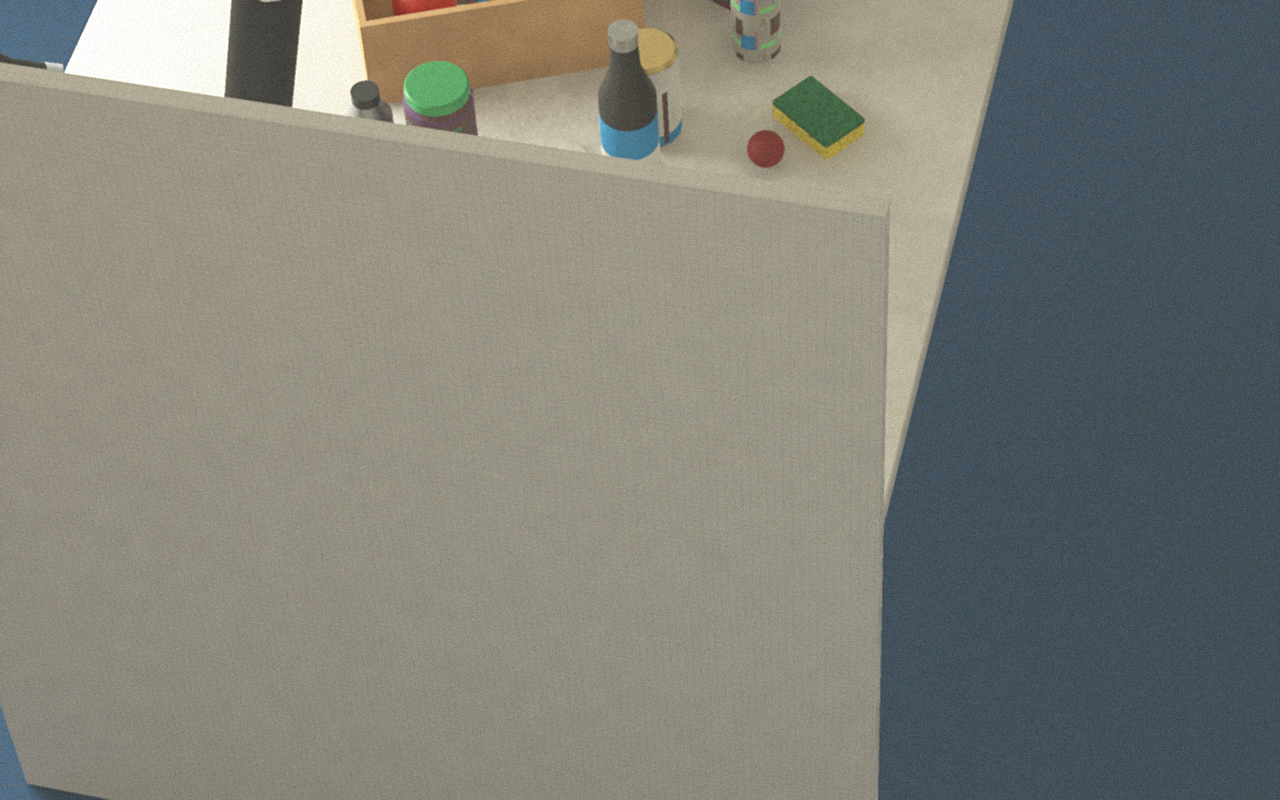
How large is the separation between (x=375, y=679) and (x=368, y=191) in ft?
2.633

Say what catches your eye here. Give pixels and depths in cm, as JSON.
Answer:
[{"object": "bottle", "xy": [628, 100], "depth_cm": 355.9}, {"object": "ball", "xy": [765, 148], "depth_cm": 367.1}]

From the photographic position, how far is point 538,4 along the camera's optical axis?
3708 mm

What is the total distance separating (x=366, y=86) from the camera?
142.98 inches

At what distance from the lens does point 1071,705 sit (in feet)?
13.534

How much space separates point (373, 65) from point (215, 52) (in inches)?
8.26

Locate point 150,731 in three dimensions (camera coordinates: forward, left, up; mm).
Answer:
(3953, 548, -371)

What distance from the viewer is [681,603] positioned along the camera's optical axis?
3.497m

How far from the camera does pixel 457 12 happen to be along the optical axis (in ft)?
12.122

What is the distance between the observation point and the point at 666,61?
3634 mm

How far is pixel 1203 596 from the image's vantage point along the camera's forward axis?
421.2cm

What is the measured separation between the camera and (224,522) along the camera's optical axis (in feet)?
11.750

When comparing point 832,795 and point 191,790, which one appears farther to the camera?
point 191,790

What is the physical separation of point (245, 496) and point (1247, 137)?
1702 mm

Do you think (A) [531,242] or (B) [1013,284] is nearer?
(A) [531,242]

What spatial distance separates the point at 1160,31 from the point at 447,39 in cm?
140.3

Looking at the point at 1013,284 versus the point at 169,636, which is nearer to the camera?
the point at 169,636

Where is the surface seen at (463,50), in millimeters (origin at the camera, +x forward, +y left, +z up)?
(3740, 187, 370)
